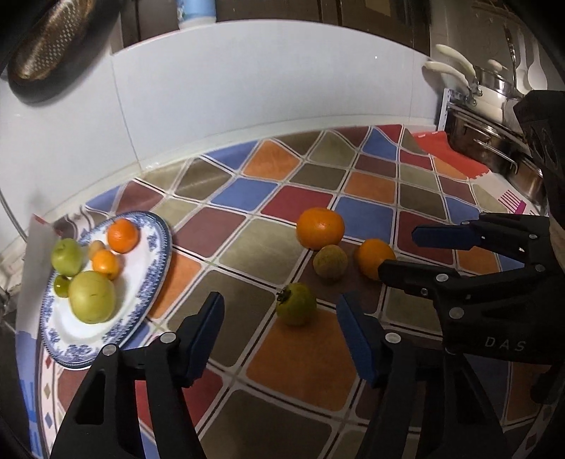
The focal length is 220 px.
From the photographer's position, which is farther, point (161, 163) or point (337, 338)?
point (161, 163)

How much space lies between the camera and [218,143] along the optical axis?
0.304 metres

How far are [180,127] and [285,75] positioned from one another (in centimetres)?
18.3

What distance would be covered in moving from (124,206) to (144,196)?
3.9cm

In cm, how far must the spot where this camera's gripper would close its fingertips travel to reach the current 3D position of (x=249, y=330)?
4.0

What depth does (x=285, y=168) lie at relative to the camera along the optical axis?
1.049 ft

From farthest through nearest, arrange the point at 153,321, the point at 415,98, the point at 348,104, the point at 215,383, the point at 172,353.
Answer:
the point at 415,98 > the point at 348,104 > the point at 153,321 > the point at 215,383 > the point at 172,353

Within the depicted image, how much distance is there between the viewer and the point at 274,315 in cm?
15.4

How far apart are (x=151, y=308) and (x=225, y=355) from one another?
0.267 ft

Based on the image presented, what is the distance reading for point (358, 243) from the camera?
0.656 ft

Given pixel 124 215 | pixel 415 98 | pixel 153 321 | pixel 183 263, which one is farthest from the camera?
pixel 415 98

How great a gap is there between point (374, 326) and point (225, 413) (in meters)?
0.107

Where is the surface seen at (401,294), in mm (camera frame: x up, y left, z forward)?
(-45, -100, 155)

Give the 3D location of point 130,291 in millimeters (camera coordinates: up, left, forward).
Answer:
(-49, 143, 168)

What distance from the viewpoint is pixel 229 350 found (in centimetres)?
13.5

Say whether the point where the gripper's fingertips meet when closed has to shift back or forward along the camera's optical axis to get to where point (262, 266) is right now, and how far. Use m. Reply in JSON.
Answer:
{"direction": "forward", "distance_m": 0.057}

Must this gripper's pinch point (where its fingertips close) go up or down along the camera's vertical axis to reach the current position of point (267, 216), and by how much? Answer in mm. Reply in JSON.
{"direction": "up", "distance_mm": 60}

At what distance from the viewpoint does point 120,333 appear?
12.8 cm

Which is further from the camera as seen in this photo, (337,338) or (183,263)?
(183,263)

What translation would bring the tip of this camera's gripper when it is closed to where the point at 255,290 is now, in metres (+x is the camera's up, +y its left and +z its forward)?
(-0.006, 0.020, 0.040)

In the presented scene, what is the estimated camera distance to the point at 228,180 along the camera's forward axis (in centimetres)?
30.5

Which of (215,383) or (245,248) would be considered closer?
(215,383)

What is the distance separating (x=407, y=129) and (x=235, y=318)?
501 mm

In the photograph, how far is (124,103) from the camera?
203 millimetres

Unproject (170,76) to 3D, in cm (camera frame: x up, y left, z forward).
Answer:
(22.8, 15.3, 21.0)

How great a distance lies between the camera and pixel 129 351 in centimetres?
6.5

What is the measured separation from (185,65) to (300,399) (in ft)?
1.263
